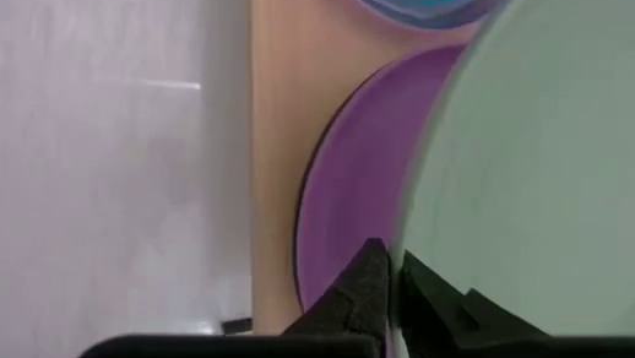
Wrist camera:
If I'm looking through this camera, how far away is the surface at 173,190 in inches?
13 inches.
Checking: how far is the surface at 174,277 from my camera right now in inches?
13 inches.
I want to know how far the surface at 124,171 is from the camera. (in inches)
12 inches.
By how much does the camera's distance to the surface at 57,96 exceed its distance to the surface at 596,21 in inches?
7 inches.
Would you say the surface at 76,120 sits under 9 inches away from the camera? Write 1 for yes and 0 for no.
0
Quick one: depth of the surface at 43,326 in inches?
12 inches.
